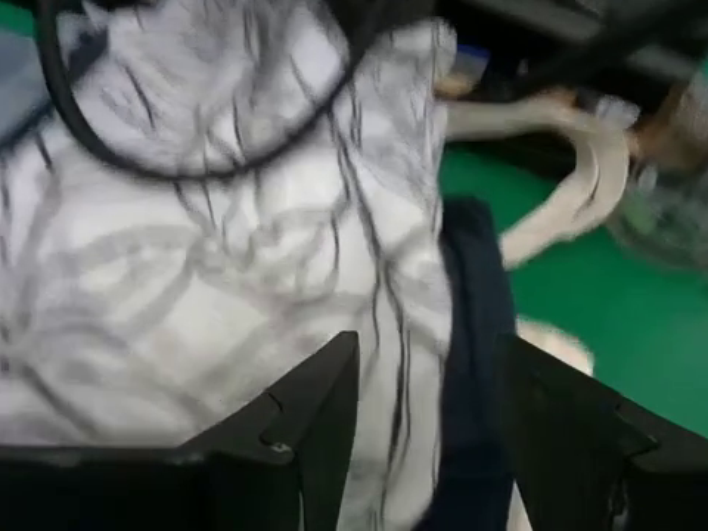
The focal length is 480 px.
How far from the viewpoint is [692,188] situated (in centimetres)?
31.9

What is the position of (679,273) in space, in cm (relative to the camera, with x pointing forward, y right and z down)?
(34.0, 23.8, 0.6)

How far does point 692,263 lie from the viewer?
1.110ft

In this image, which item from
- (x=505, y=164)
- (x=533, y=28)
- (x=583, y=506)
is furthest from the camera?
(x=533, y=28)

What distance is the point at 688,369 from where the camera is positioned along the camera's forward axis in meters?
0.267

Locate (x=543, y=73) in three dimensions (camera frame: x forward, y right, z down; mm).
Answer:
(360, 145, -147)

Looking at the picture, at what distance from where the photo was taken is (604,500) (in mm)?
59

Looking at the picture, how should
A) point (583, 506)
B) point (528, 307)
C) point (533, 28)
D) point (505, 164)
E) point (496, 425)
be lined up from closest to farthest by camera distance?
1. point (583, 506)
2. point (496, 425)
3. point (528, 307)
4. point (505, 164)
5. point (533, 28)

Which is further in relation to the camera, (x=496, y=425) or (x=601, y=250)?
(x=601, y=250)

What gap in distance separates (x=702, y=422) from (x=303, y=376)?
0.257m

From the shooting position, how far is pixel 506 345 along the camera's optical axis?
0.095 metres

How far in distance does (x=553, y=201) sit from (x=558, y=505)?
329mm

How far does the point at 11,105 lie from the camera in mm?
221

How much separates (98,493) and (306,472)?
0.030 meters

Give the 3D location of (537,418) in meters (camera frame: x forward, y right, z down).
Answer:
(0.078, 0.030, 0.025)

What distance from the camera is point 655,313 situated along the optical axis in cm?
30.0

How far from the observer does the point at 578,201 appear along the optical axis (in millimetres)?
361

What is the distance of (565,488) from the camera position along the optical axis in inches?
2.73

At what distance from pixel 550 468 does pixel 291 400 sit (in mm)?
42

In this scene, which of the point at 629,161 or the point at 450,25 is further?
the point at 450,25

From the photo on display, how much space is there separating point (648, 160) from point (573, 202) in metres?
0.057

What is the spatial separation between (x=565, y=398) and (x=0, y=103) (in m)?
0.264
